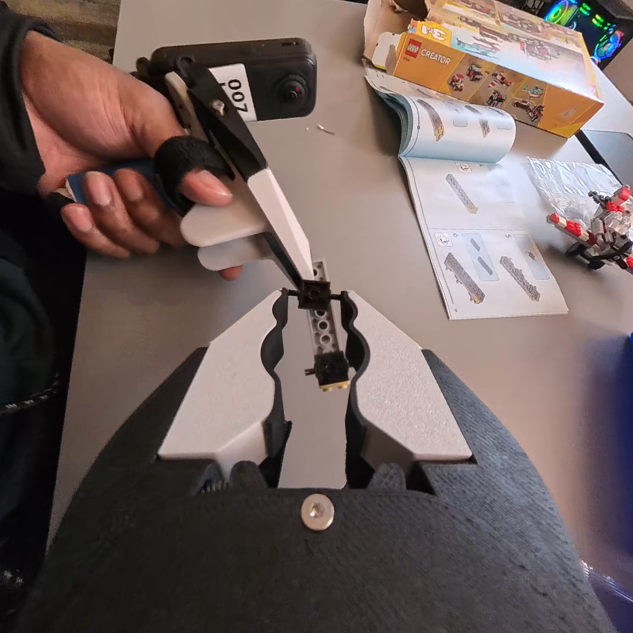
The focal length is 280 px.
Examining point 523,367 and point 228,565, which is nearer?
point 228,565

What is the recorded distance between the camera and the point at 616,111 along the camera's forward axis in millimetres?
449

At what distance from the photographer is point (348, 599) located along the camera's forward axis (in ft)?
0.134

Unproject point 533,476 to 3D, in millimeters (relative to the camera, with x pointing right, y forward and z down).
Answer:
(47, 60, 34)

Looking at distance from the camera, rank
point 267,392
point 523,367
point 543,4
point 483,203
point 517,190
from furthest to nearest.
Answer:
point 543,4, point 517,190, point 483,203, point 523,367, point 267,392

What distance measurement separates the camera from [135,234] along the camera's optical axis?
176 millimetres

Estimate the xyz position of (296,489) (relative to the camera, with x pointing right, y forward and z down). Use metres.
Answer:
(-0.004, 0.053, 0.033)

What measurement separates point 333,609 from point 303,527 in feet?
0.037

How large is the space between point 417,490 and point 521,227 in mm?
336

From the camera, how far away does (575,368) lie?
24.0 cm

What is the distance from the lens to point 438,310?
0.242m

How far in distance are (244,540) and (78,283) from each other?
0.253 m

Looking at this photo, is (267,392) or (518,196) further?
(518,196)

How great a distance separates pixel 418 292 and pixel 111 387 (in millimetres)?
238

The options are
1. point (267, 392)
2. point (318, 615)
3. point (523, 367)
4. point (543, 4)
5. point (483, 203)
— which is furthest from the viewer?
point (543, 4)

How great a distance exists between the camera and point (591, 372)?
0.793 ft

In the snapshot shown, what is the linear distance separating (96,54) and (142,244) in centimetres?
204.3

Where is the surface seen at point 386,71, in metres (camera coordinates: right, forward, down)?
(0.092, 0.371, -0.322)

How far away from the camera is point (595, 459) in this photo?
0.690 feet

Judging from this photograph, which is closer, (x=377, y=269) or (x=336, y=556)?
(x=336, y=556)

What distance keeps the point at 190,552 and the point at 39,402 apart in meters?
0.191

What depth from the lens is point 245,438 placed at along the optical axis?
0.067 m

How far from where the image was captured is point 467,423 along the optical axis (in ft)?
0.233
